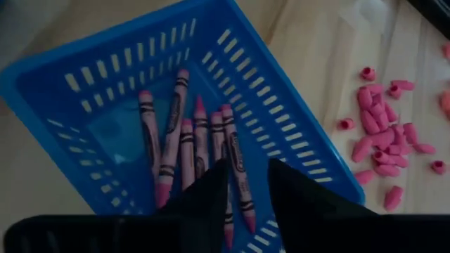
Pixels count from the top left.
- Were the pink-red crayon located at column 247, row 206 and the magenta crayon located at column 177, row 107 swapped, would the camera then see the pink-red crayon located at column 247, row 206 to the left or right of the magenta crayon located at column 177, row 107?
- left
- If a robot sorting these two by position mixed up its rule and ordered them right-to-left instead of left-to-right, which comes first, the magenta crayon located at column 177, row 107 or the pink-red crayon located at column 247, row 206?
- the pink-red crayon
